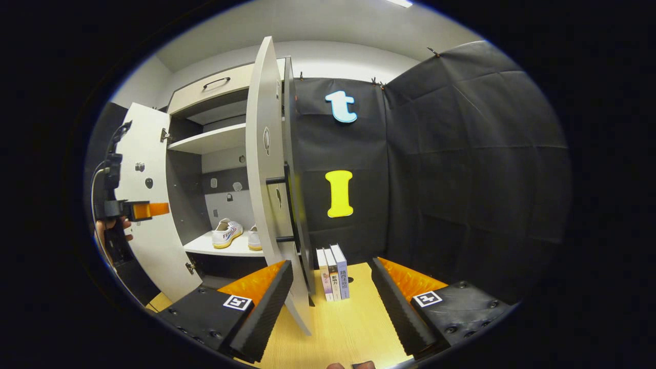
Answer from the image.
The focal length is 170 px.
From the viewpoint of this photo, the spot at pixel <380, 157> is 1.04 m away.
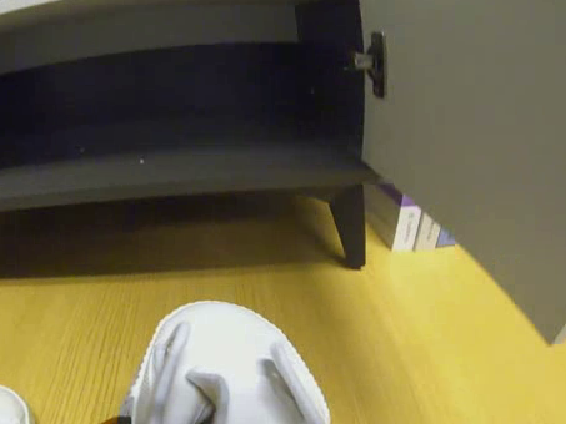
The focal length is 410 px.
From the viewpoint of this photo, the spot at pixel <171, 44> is 0.53 m away.
